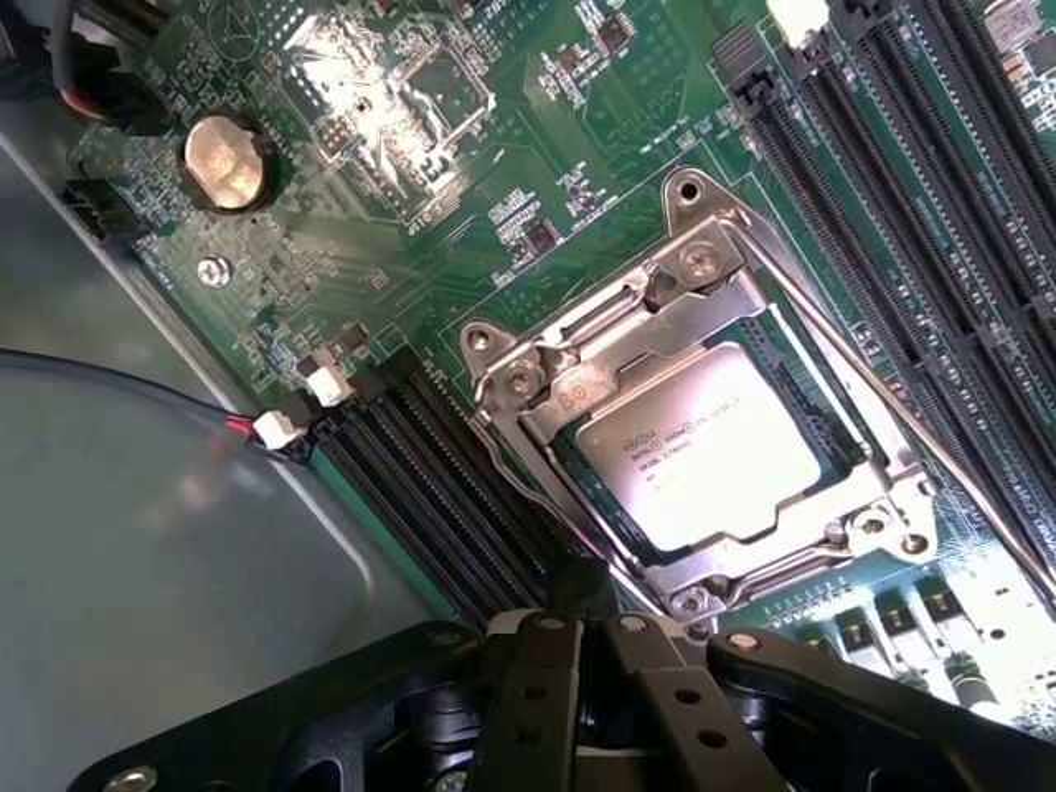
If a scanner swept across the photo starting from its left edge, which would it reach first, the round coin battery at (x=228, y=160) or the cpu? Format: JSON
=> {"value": "the round coin battery"}
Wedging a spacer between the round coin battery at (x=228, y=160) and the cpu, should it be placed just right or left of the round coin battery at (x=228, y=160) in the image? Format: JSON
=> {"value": "right"}
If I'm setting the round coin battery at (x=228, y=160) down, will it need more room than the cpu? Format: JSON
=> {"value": "no"}
